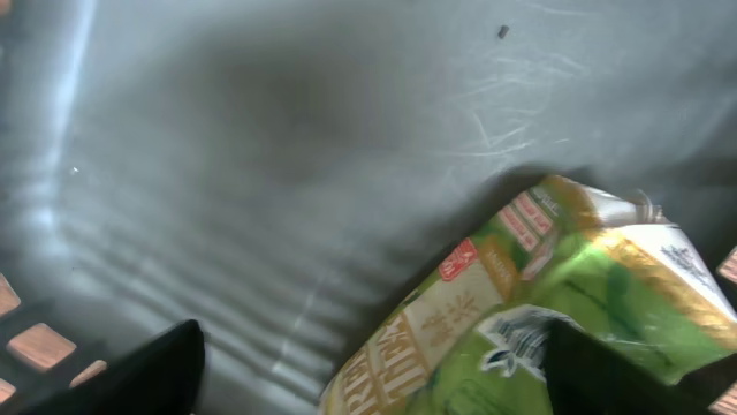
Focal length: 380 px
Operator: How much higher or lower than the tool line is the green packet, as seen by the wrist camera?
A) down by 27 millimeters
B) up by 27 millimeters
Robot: B
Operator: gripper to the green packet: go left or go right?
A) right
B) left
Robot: A
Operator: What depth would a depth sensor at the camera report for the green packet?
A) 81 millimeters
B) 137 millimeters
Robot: A
